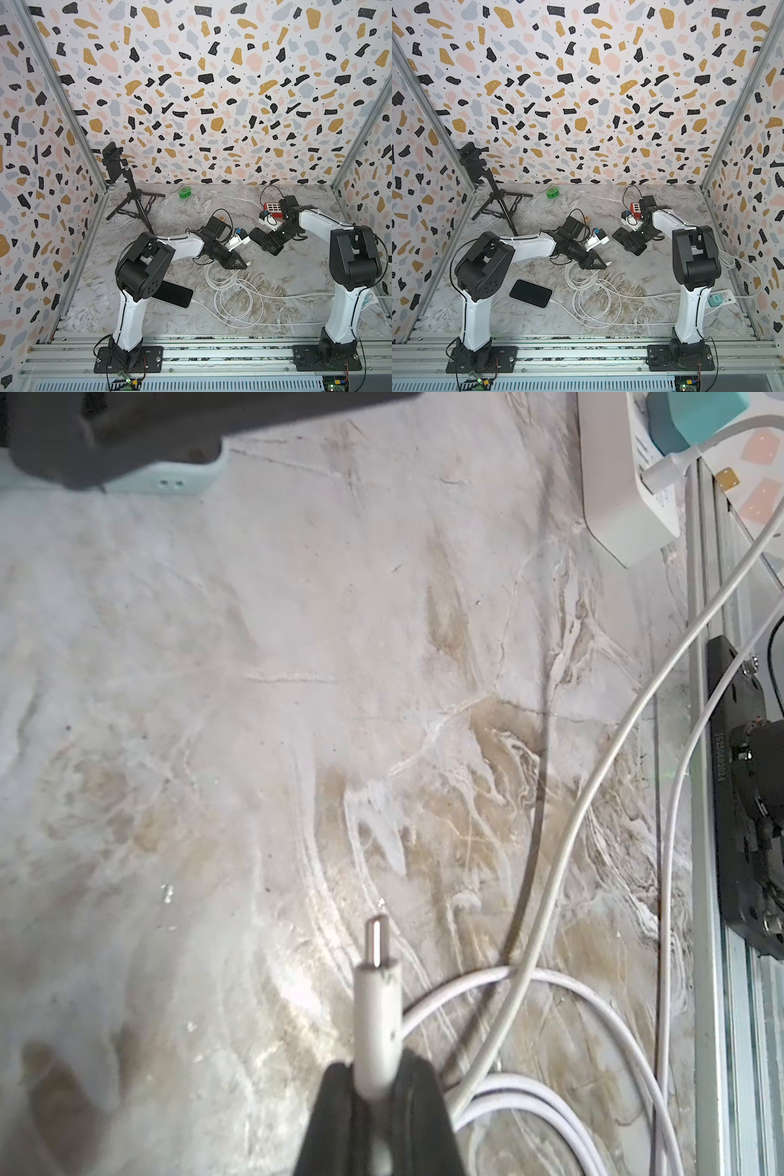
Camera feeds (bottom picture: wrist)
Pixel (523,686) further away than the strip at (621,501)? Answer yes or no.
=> No.
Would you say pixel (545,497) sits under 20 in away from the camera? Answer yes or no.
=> Yes.
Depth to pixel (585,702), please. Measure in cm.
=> 27.5 cm.
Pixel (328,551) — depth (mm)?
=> 187 mm.
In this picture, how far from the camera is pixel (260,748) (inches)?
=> 6.0 in.
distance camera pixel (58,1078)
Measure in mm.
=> 108 mm.
